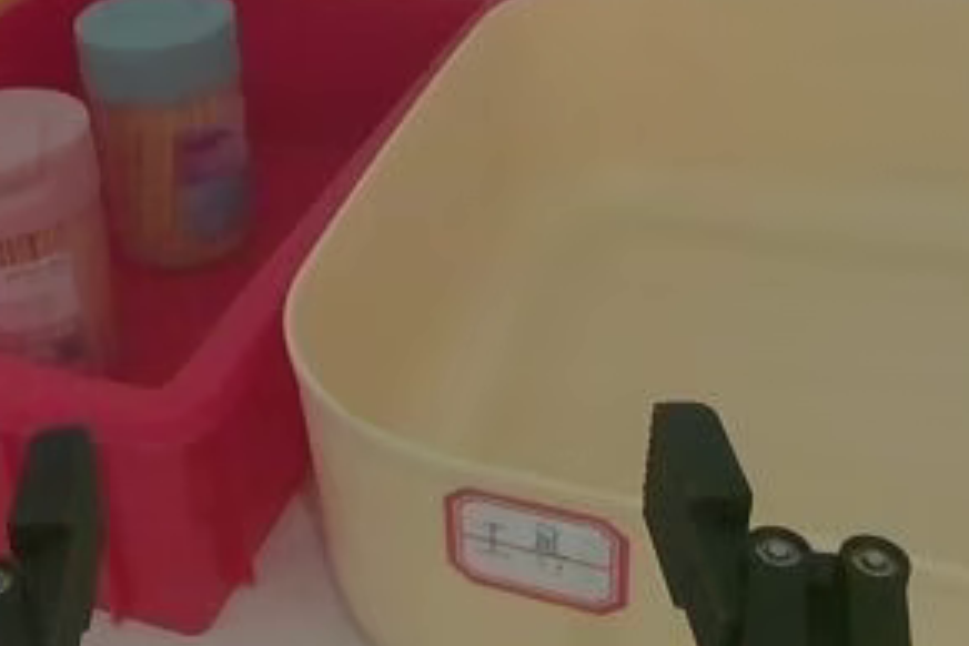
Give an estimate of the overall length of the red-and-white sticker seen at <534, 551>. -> 3.2 cm
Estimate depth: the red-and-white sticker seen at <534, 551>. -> 22.6 cm
